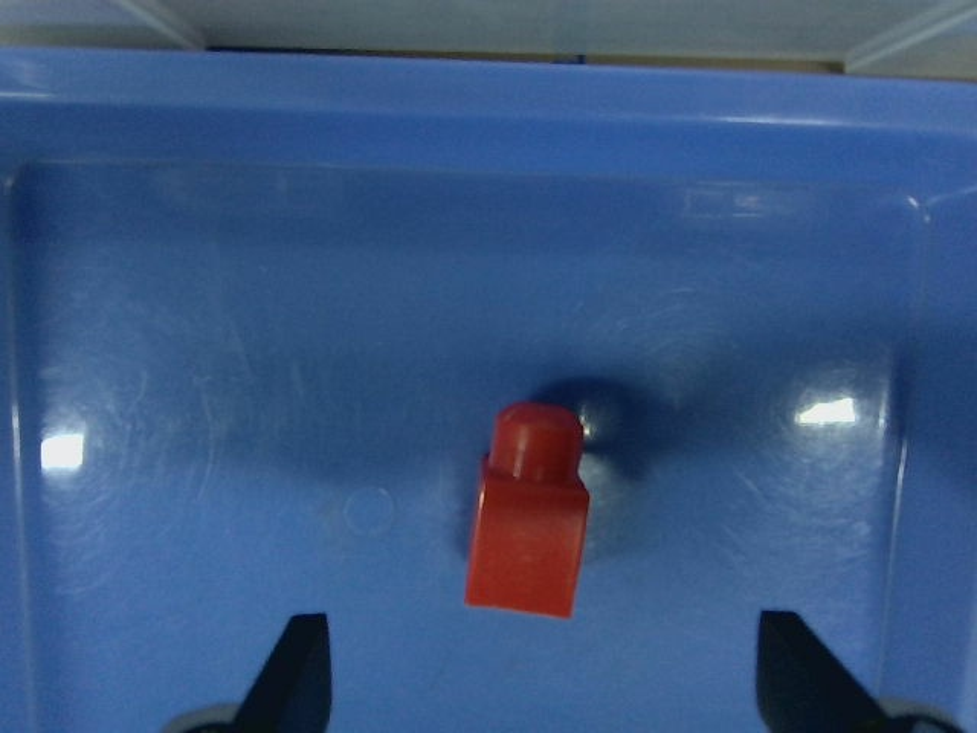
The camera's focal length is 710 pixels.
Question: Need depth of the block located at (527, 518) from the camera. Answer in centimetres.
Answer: 18.9

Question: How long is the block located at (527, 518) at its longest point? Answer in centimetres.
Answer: 5.8

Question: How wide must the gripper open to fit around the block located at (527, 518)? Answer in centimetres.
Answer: 2.9

